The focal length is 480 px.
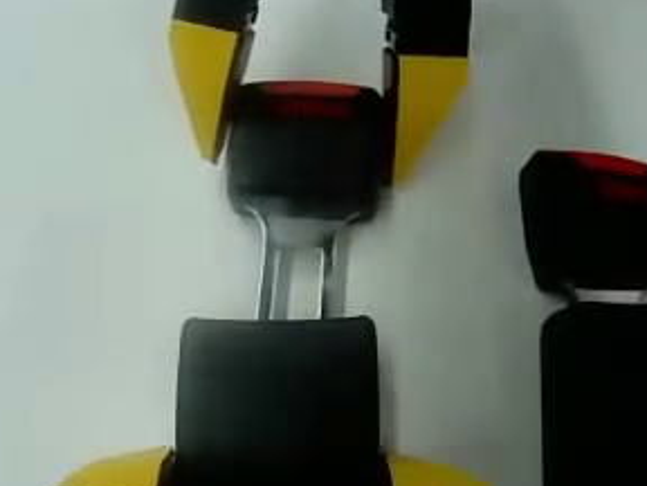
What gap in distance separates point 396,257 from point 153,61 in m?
0.134

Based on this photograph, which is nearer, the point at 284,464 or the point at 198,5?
the point at 284,464

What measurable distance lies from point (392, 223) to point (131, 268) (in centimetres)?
8.8

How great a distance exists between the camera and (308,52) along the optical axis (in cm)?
18.9

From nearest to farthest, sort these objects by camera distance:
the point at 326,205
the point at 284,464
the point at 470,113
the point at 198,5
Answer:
1. the point at 284,464
2. the point at 198,5
3. the point at 326,205
4. the point at 470,113

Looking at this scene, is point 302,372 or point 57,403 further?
point 57,403

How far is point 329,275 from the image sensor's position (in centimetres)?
14.7

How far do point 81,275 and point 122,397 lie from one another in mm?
45

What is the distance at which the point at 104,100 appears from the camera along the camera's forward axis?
180 millimetres

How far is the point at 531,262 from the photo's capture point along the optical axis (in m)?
0.147

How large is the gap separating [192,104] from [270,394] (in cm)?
9.2

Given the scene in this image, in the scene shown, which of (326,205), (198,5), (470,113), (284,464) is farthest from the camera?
(470,113)

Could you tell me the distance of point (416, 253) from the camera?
0.496ft

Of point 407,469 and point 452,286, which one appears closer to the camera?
point 407,469

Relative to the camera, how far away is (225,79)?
135 millimetres

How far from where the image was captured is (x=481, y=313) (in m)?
0.143

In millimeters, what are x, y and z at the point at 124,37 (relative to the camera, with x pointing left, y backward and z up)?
(93, -197, 99)

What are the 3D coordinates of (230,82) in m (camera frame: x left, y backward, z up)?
(0.028, -0.139, 0.050)

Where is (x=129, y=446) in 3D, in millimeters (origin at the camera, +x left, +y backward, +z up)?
(57, -125, -62)

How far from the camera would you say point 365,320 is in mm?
112

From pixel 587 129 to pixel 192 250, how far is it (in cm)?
16.4

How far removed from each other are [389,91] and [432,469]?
0.355 ft

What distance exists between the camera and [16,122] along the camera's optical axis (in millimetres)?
177
